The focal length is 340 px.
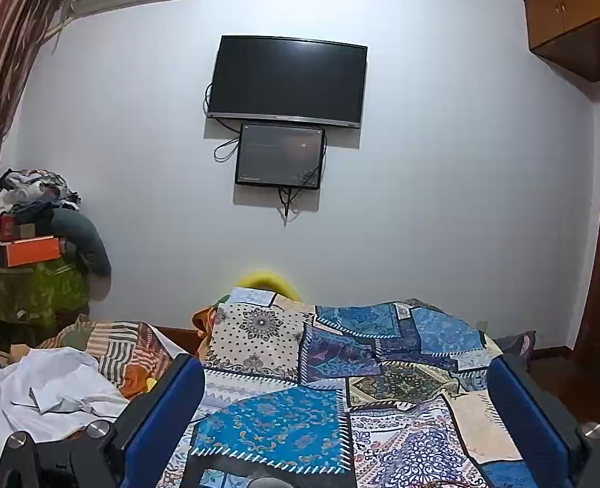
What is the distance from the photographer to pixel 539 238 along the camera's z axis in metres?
1.68

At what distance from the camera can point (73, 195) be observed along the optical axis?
4.727 feet

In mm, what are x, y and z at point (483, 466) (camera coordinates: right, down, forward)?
(217, 275, 307)

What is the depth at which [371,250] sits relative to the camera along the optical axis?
5.470ft

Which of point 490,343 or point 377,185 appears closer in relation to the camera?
point 490,343

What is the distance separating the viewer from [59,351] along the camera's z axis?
78.6cm

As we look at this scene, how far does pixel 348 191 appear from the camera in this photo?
5.327 feet

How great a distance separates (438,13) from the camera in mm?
1490

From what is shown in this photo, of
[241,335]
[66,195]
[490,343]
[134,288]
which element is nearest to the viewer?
[241,335]

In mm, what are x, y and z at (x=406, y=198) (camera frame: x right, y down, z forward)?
(527, -234, 1633)

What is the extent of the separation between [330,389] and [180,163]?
1345 millimetres

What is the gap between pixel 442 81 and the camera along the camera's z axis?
5.090ft

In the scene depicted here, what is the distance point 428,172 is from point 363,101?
1.590 ft

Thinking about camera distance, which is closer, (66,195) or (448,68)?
(66,195)

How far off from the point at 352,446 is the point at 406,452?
8.7 cm

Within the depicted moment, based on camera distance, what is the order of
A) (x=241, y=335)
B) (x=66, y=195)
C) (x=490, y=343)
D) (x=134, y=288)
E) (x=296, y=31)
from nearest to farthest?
(x=241, y=335) → (x=490, y=343) → (x=66, y=195) → (x=296, y=31) → (x=134, y=288)

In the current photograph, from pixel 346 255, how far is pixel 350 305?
26.0 centimetres

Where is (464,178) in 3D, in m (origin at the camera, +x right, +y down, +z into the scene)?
(0.854, -0.356, 1.624)

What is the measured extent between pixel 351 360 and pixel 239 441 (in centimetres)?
47.4

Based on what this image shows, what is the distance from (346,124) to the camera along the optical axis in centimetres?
151.5

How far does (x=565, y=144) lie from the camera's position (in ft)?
5.26

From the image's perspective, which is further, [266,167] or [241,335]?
[266,167]

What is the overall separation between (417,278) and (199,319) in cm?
118.9
